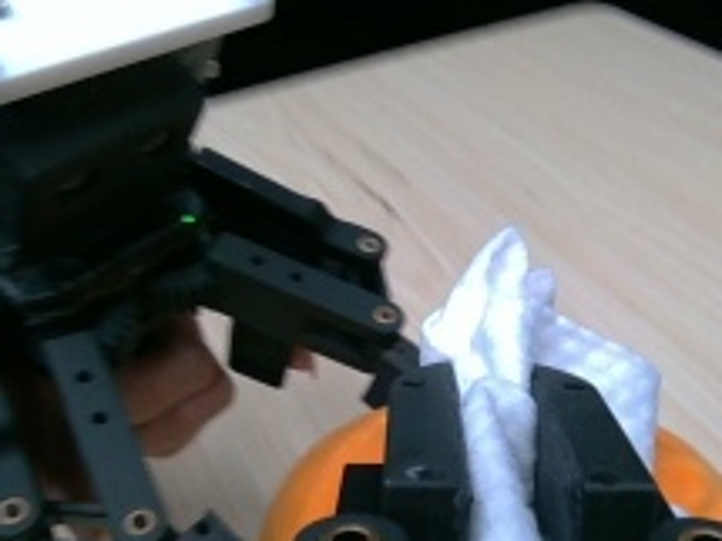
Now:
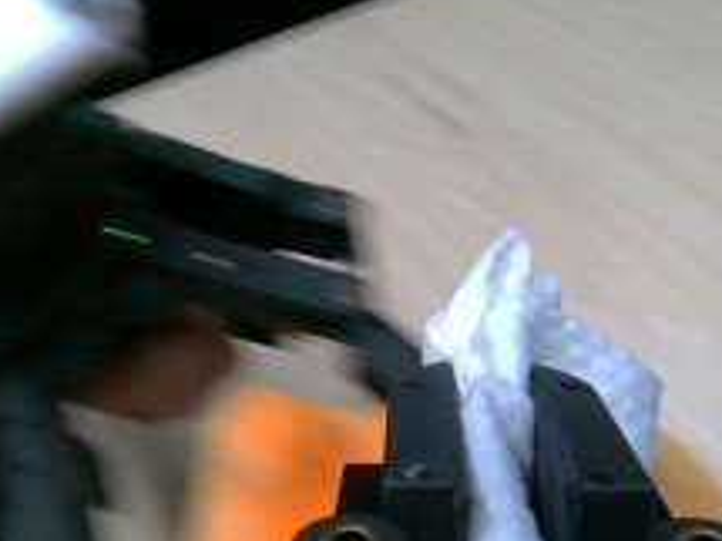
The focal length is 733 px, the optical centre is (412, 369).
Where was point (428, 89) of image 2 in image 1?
[358, 166]
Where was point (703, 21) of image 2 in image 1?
[609, 126]
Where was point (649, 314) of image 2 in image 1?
hidden
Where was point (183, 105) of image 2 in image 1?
hidden
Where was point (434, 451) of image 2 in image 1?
on the gripper
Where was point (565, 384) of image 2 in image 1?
on the gripper
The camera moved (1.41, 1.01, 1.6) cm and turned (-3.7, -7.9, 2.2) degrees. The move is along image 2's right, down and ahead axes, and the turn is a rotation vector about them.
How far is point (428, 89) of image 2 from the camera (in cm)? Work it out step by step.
In image 1: (358, 166)
Lens distortion: small
With the camera's turn undone = (358, 166) rotated by (3.7, 7.9, -2.2) degrees = (450, 115)
Disparity in y = 115 - 89 = 26 px
Pixels from centre = 115 - 369 = -254 px
Depth = (focal length * move down - pixels from centre * move ahead) / disparity = (733 * 1.01 - (-254) * 1.6) / 26 = (740.33 - (-406.4)) / 26 = 1146.73 / 26 = 44.1 cm
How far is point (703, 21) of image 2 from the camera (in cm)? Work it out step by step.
In image 1: (609, 126)
Lens distortion: small
With the camera's turn undone = (609, 126) rotated by (3.7, 7.9, -2.2) degrees = (718, 49)
Disparity in y = 49 - 21 = 28 px
Pixels from centre = 49 - 369 = -320 px
Depth = (focal length * move down - pixels from centre * move ahead) / disparity = (733 * 1.01 - (-320) * 1.6) / 28 = (740.33 - (-512)) / 28 = 1252.33 / 28 = 44.7 cm
